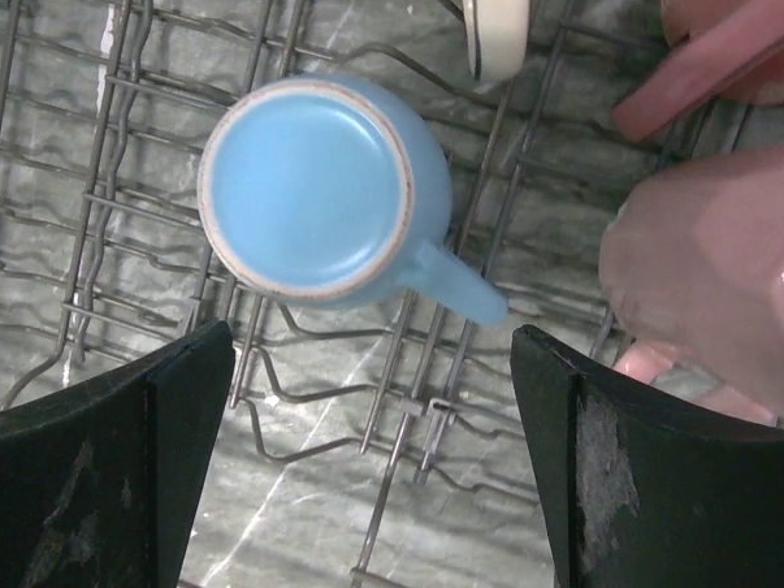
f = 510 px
If you trim the photo inward from its right edge, which gets cut off first, the blue mug seen at (310, 185) or the pink mug seen at (706, 263)? Answer: The pink mug
Which direction should the pink mug seen at (706, 263) be nudged, left or right, to bring it sideways toward the blue mug seen at (310, 185) in the picture? Answer: Left
